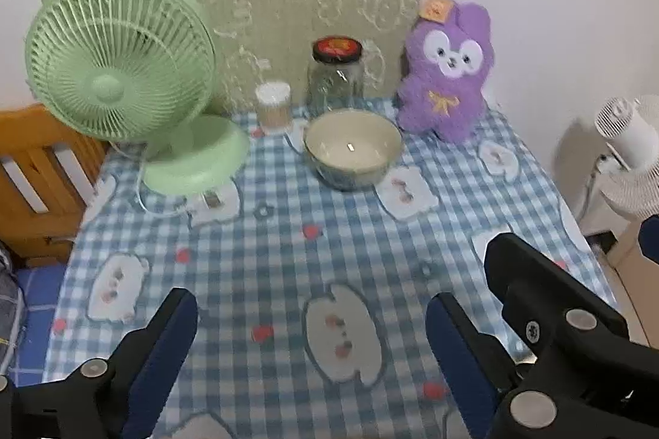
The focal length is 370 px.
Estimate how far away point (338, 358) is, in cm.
34.7
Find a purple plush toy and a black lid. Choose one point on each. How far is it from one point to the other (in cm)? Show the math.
Purple plush toy: at (448, 70), depth ≈ 49.7 cm
Black lid: at (337, 49), depth ≈ 48.8 cm
Difference in the image plane ≈ 16.5 cm
Depth difference = 49.7 - 48.8 = 0.9 cm
Distance = √(difference in the image plane² + depth difference²) = √(16.5² + 0.9²) = 16.5 cm
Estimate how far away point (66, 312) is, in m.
0.377
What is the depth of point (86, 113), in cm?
34.3
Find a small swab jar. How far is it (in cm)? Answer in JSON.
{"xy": [273, 106], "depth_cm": 54.0}
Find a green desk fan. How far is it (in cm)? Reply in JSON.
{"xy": [124, 76], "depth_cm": 31.2}
